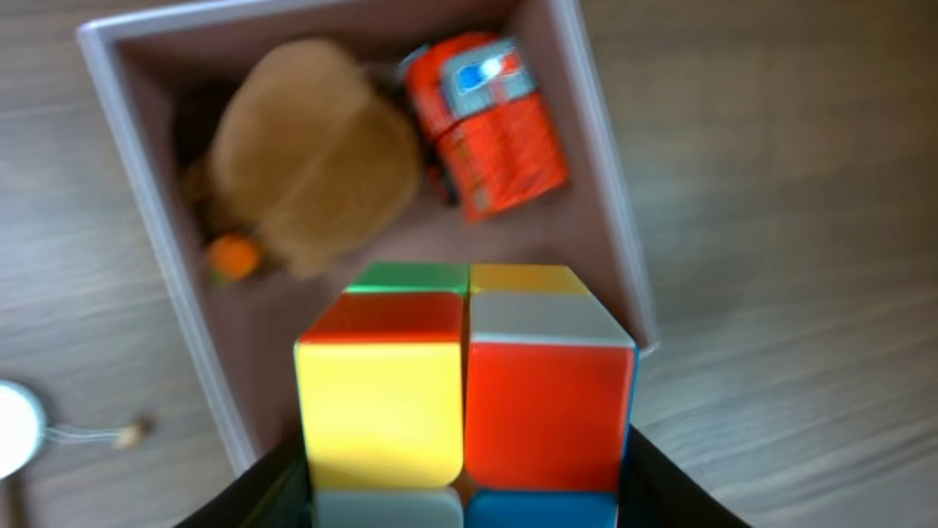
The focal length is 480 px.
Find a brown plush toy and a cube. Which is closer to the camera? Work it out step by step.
Brown plush toy: at (314, 170), depth: about 20.0 cm
Cube: at (378, 361), depth: about 7.2 cm
Comparison: 7.2 < 20.0
Closer: cube
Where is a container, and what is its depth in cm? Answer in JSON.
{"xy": [157, 50], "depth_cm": 19.5}
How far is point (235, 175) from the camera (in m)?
0.197
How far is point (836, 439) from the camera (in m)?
0.385
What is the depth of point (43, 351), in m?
0.241
